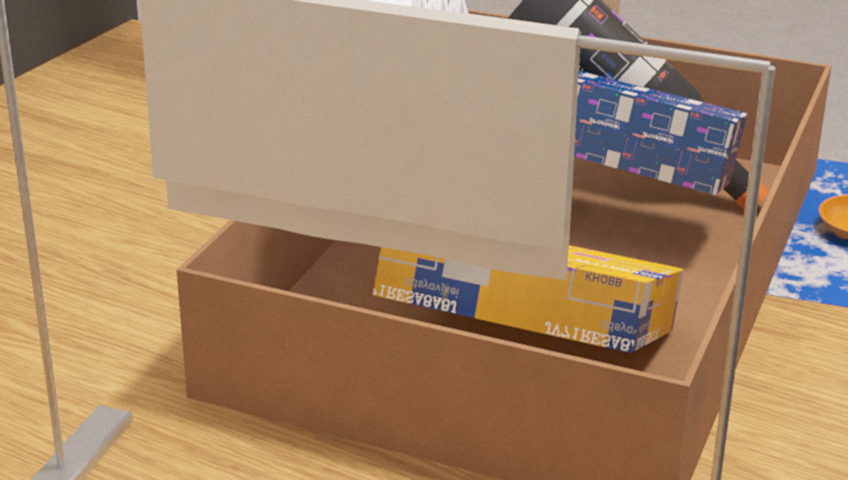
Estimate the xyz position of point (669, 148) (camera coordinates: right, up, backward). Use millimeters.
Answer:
(219, 82, -1374)

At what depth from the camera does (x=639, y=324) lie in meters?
1.169

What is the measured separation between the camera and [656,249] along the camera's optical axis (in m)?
1.446

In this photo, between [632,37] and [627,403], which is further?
[632,37]

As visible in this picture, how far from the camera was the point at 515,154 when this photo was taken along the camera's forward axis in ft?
2.890

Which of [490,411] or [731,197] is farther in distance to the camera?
[731,197]

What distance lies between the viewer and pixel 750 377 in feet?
4.171

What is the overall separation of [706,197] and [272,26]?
2.443 feet

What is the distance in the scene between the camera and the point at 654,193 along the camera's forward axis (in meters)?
1.544

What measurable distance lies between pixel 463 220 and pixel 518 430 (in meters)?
0.264

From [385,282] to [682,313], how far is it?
0.941 ft

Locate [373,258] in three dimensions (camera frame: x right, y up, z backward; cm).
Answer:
(-4.7, -1.7, -142.8)

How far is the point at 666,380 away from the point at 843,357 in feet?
1.005

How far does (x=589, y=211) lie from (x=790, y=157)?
22.8cm

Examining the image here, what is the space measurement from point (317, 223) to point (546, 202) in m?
0.159

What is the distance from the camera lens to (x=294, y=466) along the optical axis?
116.4 cm

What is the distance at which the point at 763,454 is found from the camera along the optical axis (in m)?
1.182

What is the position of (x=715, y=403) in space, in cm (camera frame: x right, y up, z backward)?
(22.7, -12.7, -119.9)

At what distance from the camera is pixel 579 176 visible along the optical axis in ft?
5.168

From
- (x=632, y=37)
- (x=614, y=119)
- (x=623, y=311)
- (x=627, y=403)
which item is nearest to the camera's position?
(x=627, y=403)

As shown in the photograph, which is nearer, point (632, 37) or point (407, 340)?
point (407, 340)

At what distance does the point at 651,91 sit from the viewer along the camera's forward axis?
142.6 cm

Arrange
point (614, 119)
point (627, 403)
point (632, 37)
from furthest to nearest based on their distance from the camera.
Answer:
point (632, 37) > point (614, 119) > point (627, 403)
